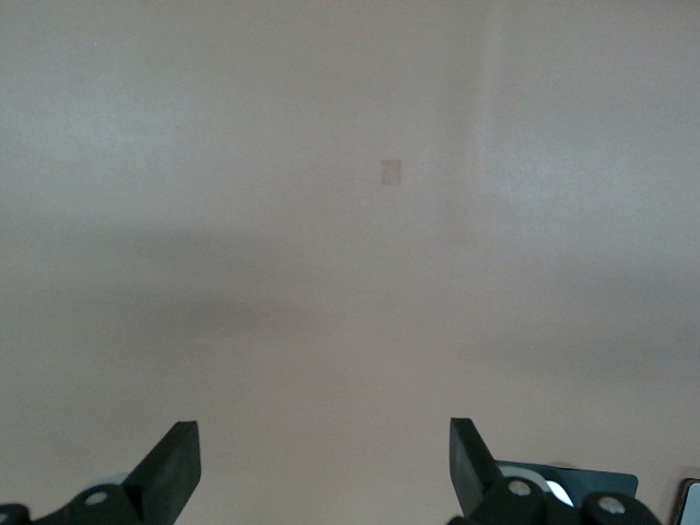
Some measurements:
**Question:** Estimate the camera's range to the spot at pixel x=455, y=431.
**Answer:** 136 millimeters

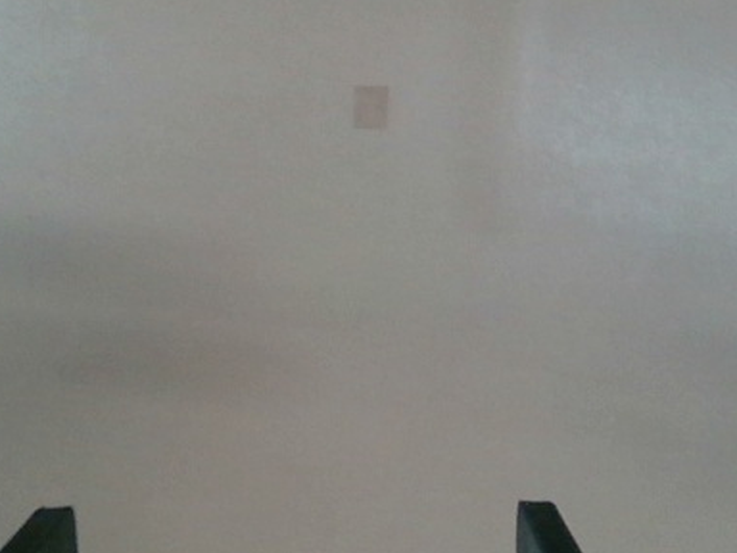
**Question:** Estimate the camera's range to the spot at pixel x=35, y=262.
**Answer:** 520 millimeters

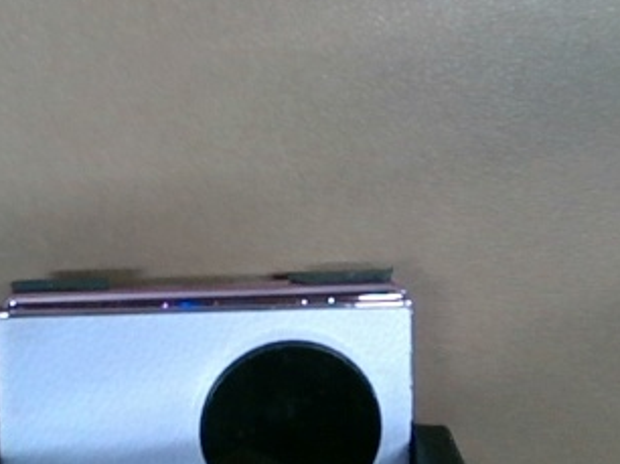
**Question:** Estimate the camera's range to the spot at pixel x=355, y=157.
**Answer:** 150 millimeters

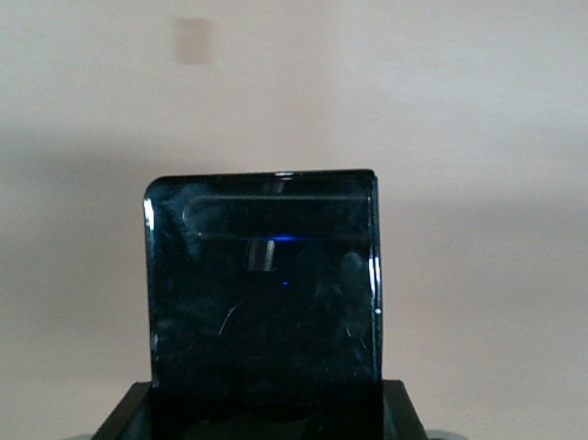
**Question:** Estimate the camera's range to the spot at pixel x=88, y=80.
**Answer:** 316 millimeters

